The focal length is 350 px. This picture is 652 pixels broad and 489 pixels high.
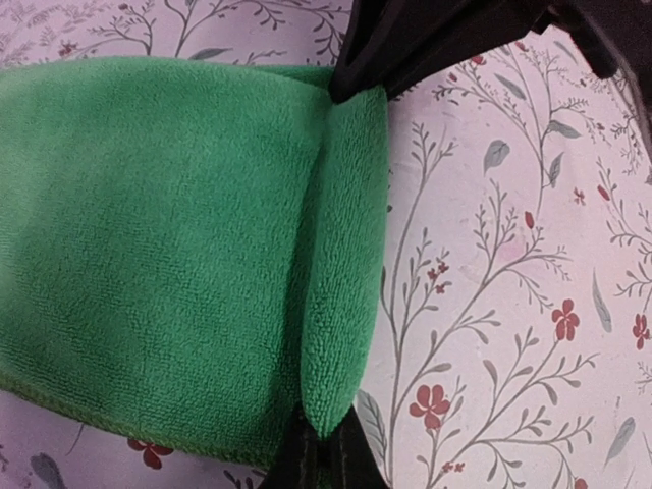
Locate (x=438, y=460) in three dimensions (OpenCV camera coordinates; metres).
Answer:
(0.040, 0.077, 0.100)

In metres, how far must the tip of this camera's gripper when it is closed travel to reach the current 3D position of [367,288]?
0.04

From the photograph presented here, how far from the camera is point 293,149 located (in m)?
0.12

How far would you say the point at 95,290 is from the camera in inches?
3.82

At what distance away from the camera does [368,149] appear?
11.1 centimetres

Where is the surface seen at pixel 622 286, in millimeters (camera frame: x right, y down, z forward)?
(155, 24, 133)

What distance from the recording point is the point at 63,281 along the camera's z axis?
3.78 inches

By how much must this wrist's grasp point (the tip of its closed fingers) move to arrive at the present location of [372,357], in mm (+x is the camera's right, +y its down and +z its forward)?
(16, -12, 18)

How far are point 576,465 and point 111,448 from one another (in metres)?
0.18

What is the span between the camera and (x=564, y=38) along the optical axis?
0.21 m

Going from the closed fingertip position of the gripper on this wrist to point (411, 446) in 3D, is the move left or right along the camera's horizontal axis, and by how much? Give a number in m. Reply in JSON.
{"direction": "right", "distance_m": 0.029}

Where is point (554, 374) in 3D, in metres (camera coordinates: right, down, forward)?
(0.095, 0.056, 0.114)

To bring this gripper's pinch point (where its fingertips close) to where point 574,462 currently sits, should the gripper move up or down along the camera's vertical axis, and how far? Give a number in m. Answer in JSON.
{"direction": "down", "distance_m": 0.043}

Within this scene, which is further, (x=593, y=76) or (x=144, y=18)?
(x=593, y=76)

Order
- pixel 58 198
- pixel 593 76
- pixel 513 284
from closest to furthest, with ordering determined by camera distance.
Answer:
pixel 58 198
pixel 513 284
pixel 593 76

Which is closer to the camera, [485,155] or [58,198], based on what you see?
[58,198]

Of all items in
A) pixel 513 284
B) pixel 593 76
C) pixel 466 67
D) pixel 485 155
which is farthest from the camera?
pixel 593 76

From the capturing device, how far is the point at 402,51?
105 millimetres

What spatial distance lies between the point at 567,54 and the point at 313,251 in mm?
267

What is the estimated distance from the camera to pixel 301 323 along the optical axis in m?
0.10

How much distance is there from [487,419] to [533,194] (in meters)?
0.10

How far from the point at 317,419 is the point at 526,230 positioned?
4.66 inches

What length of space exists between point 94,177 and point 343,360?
10.8 cm

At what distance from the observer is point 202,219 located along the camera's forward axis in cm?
11.0

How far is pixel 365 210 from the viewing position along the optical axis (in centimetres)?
10.2

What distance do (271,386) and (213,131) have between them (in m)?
0.09

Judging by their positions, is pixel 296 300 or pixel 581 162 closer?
pixel 296 300
